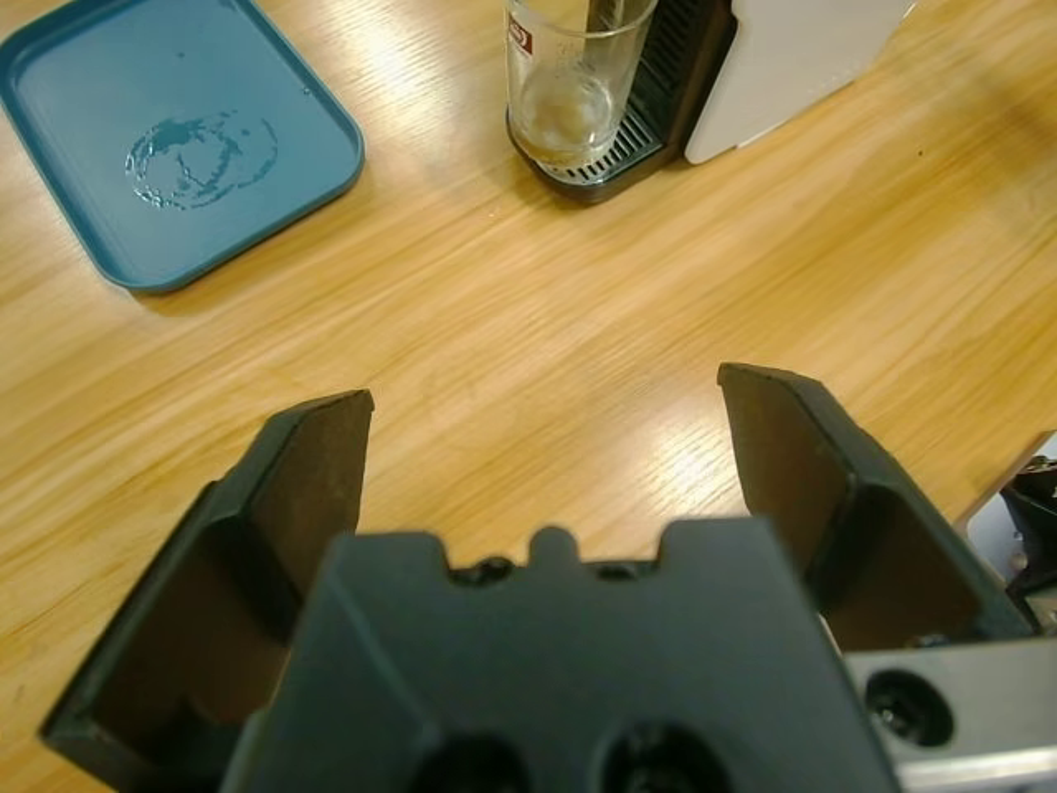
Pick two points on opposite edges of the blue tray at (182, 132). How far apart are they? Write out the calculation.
True size ≈ 17.1 cm
Edges: (49, 188), (291, 47)
Size in the image = sqrt((291 - 49)^2 + (188 - 47)^2) = 280 px
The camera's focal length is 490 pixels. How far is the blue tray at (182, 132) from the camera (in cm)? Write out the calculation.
Distance from the camera = focal length * true size / size in the image = 490 * 17.1 / 280 = 29.9 cm
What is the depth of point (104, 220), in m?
0.285
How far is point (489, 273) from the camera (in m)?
0.300
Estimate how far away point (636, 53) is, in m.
0.240
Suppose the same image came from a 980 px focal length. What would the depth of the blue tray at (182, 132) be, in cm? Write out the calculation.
Distance from the camera = focal length * true size / size in the image = 980 * 17.1 / 280 = 59.9 cm
